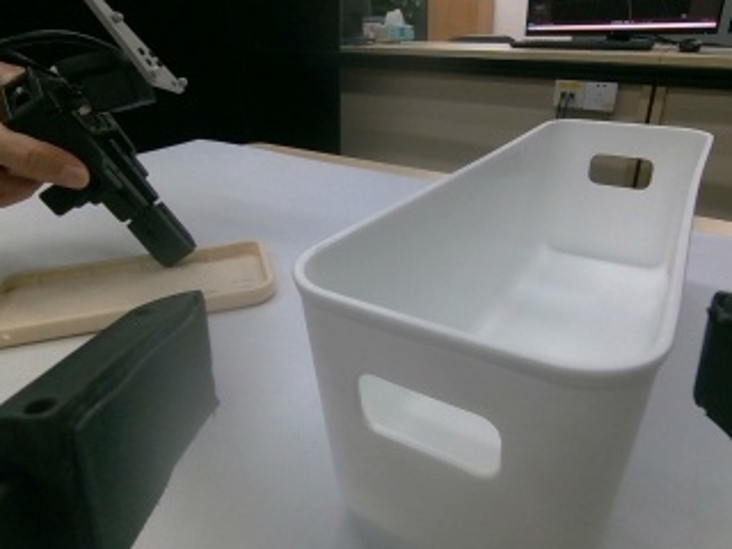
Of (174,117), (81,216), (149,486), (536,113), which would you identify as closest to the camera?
(149,486)

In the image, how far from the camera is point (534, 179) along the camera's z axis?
31.6 cm

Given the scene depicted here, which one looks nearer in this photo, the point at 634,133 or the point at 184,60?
the point at 634,133

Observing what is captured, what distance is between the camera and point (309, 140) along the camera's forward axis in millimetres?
1567

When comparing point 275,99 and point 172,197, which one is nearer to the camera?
point 172,197

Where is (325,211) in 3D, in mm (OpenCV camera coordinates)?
(-36, -58, 462)

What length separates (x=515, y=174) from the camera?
282 millimetres

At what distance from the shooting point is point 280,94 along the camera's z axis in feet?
5.11

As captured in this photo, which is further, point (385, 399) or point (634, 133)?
point (634, 133)

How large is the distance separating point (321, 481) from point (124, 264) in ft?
0.81

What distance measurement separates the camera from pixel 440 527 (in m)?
0.15

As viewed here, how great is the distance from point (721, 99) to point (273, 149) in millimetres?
1164

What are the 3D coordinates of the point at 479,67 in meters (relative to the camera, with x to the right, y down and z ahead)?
(0.275, -0.501, 1.181)

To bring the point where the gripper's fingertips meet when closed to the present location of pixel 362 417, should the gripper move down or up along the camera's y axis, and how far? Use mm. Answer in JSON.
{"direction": "down", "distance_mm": 36}

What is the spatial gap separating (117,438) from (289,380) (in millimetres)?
190

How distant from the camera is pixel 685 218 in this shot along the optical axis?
6.40 inches

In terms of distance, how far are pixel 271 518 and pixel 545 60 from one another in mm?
1140

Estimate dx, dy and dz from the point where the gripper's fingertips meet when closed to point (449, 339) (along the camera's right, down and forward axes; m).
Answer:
(0.001, 0.008, 0.000)

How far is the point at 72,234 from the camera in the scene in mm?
442

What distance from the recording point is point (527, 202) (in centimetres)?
31.5

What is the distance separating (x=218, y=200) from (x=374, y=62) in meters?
1.00

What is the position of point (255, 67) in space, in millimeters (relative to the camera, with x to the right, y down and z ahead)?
(-343, -649, 1584)

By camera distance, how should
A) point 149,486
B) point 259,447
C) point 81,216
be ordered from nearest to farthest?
point 149,486, point 259,447, point 81,216

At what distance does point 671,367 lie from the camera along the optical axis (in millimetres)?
247

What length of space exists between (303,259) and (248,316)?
170 mm

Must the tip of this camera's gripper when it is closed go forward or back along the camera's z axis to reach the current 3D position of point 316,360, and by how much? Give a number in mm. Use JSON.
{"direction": "forward", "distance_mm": 37}

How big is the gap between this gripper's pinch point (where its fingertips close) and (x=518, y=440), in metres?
0.04
